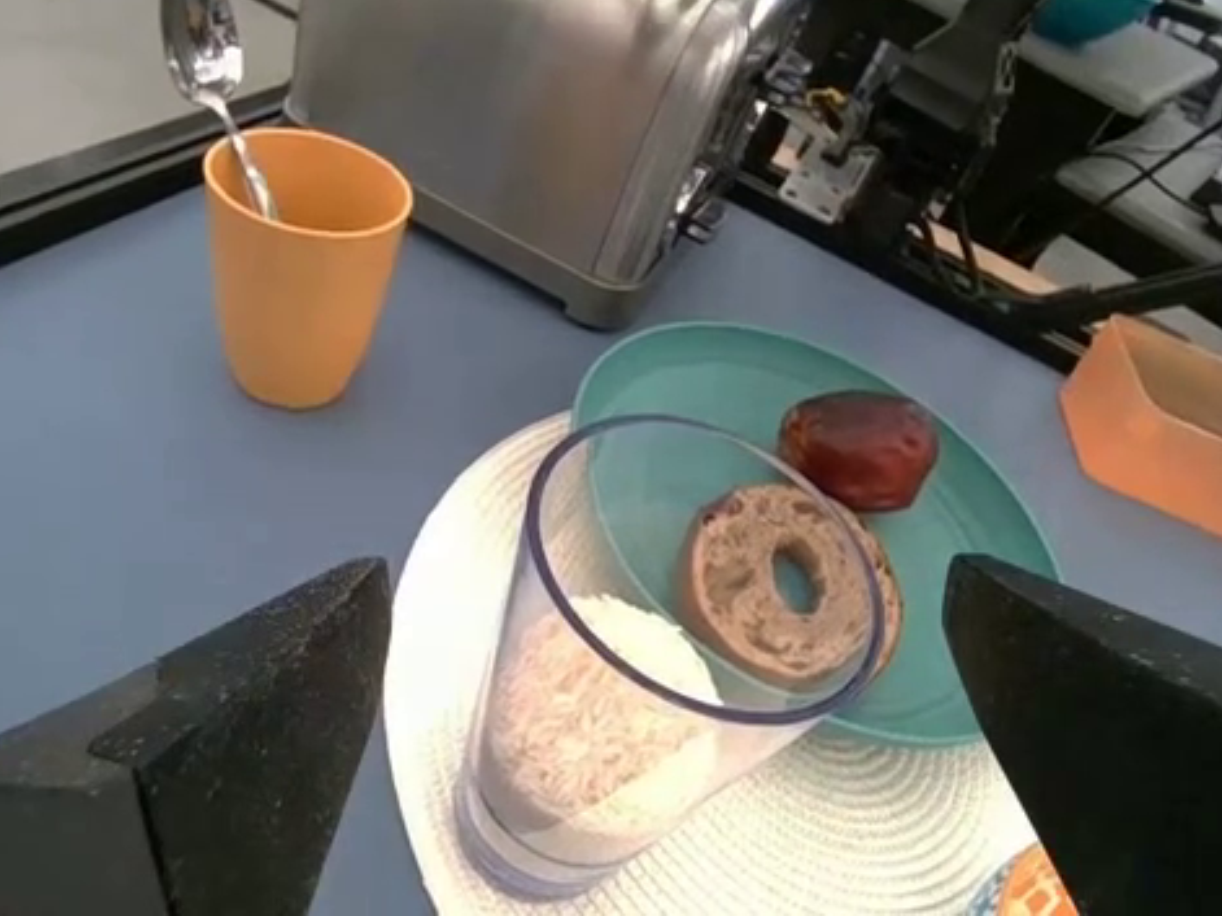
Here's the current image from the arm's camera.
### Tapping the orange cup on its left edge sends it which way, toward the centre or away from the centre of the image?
toward the centre

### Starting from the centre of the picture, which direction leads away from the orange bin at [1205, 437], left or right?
left

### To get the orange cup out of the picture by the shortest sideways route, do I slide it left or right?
left

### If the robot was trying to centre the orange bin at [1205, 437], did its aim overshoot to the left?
yes

